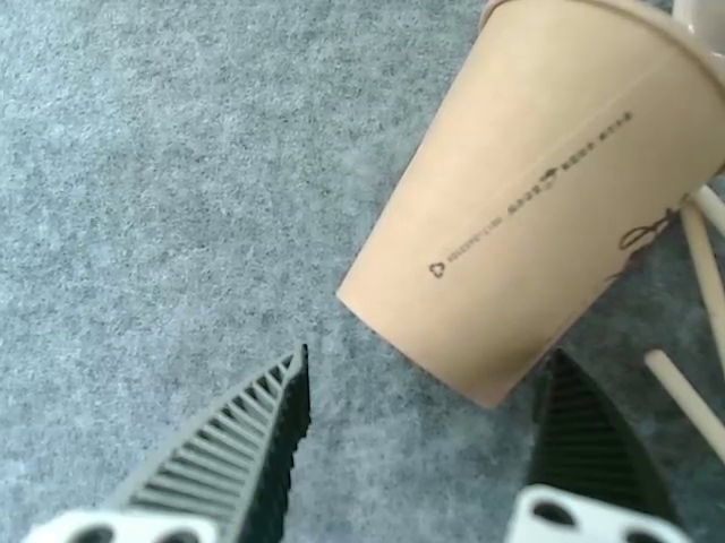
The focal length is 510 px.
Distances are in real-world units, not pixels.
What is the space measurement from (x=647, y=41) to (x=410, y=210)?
5.8 centimetres

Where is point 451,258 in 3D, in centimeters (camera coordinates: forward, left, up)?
(11.5, -2.0, 0.4)

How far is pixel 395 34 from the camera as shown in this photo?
0.643 ft

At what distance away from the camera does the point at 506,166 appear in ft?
0.36

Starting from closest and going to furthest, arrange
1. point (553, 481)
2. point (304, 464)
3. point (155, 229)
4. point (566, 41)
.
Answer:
point (553, 481) → point (566, 41) → point (304, 464) → point (155, 229)

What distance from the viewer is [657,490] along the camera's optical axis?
7.9cm

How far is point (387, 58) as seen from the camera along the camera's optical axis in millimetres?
194

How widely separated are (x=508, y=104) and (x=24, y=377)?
0.20 m

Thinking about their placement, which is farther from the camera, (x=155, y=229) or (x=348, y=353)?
(x=155, y=229)

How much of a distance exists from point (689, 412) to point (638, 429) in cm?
1.4

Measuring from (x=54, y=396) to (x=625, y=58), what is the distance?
21.1cm

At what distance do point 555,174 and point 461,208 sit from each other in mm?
21

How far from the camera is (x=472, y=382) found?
122 millimetres

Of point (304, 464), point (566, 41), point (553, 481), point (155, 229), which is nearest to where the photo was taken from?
point (553, 481)

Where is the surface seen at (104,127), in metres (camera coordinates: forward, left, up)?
(0.220, 0.110, 0.063)

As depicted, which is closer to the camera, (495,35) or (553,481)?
(553,481)

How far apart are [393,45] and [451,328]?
0.13m

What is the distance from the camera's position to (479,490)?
15.1 cm

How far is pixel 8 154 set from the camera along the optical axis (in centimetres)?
22.9

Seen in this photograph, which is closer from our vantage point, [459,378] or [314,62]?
[459,378]

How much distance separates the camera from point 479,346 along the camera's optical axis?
118 millimetres

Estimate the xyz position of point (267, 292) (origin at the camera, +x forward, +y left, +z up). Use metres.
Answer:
(0.183, 0.034, -0.007)

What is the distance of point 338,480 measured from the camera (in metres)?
0.16
